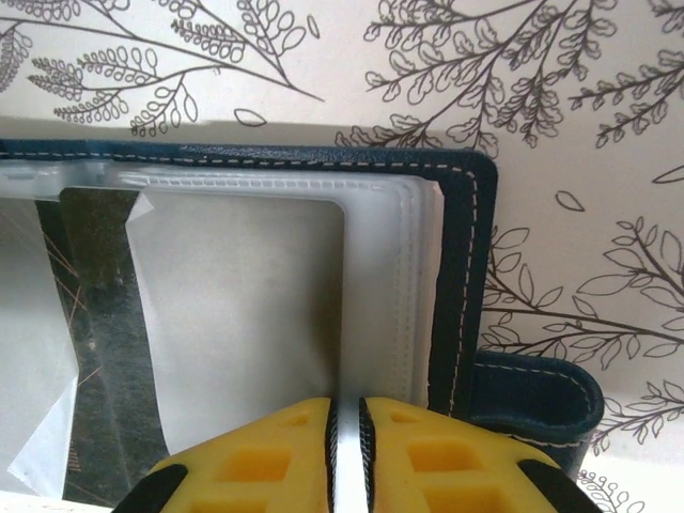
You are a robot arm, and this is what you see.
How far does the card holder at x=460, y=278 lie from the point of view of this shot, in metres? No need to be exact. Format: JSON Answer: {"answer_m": 0.08}
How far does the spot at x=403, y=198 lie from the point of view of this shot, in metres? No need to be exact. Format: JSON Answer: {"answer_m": 0.07}
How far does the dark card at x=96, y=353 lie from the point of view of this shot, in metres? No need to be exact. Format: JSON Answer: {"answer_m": 0.09}
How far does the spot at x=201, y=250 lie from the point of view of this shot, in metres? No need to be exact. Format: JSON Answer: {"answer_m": 0.08}
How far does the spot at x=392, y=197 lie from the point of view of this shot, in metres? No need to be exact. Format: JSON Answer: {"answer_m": 0.07}
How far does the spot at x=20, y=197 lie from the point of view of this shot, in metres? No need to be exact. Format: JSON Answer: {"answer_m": 0.08}
